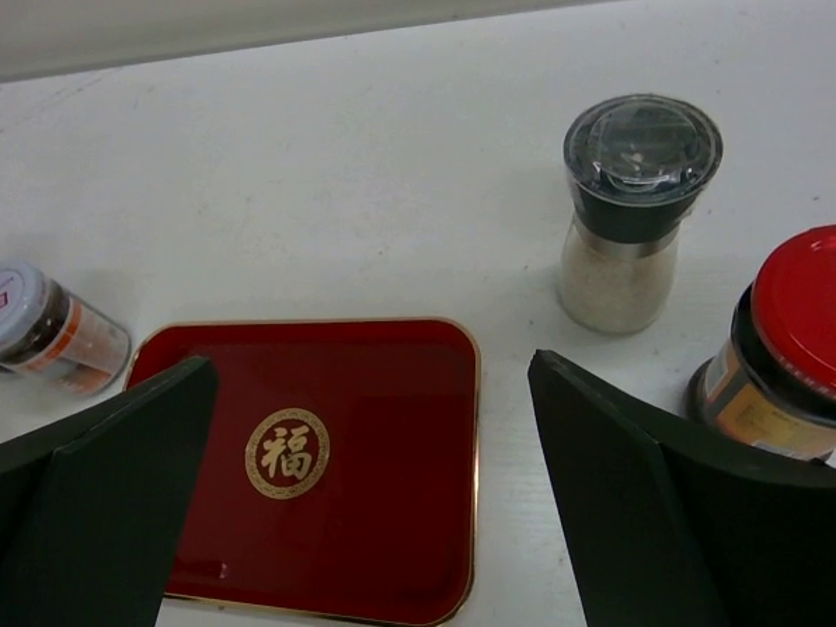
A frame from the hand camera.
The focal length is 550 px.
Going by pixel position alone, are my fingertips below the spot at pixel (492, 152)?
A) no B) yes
B) yes
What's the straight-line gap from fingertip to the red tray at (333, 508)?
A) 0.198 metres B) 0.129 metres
A) 0.198 metres
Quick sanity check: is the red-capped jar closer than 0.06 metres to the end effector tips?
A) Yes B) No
B) No
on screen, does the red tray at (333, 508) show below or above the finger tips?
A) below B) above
A) below
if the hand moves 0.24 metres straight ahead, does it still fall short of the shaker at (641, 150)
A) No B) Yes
A) No
